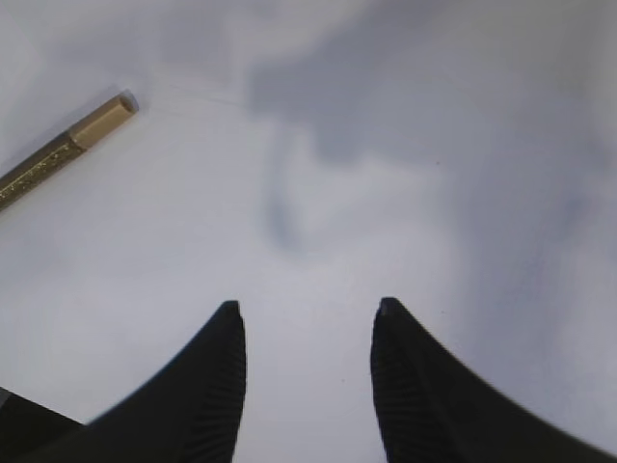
[request] the spot at (492, 43) or the spot at (196, 347) nearer to camera
Reply in plain English.
[reply] the spot at (196, 347)
[request] How far is the spot at (196, 347) from the spot at (180, 130)? A rough figure will do. Reply in plain English.
[reply] My estimate is 18 cm.
[request] Estimate how far from the lens the spot at (299, 436) is. A rough figure will do. Reply in plain English.
[reply] 27 cm or so.
[request] Find out if the spot at (207, 285) is farther than 20 cm from the camera
[reply] Yes.
[request] Is the camera more than 40 cm away from the spot at (29, 25)?
[reply] No.
[request] Tell me the distance from the camera to the spot at (180, 130). A rough figure will do. Reply in plain English.
[reply] The camera is 25 cm from the spot at (180, 130).
